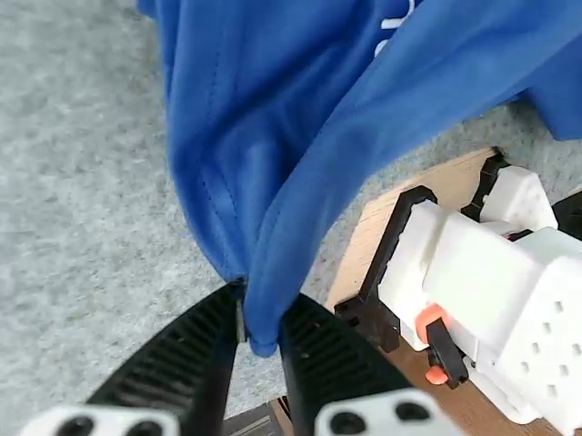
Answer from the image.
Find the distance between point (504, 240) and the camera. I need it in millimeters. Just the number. 171
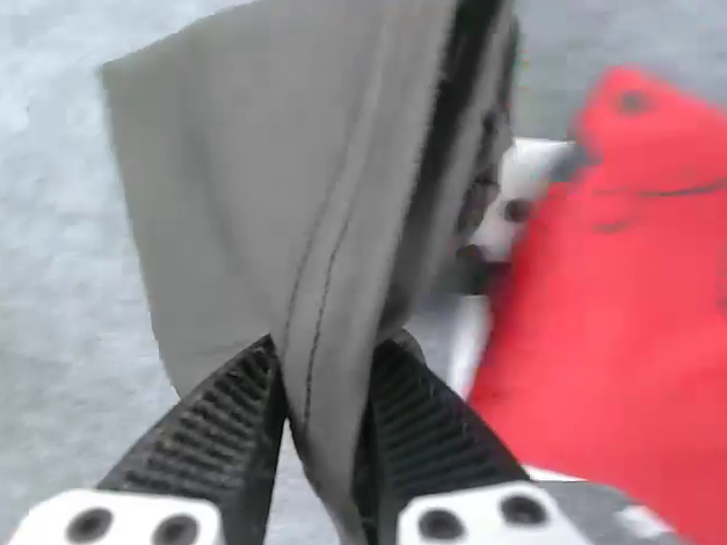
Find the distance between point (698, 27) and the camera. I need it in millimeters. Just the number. 214
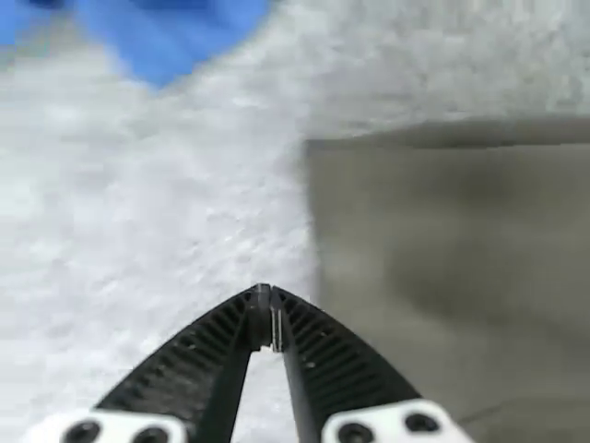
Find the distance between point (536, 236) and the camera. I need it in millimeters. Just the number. 160
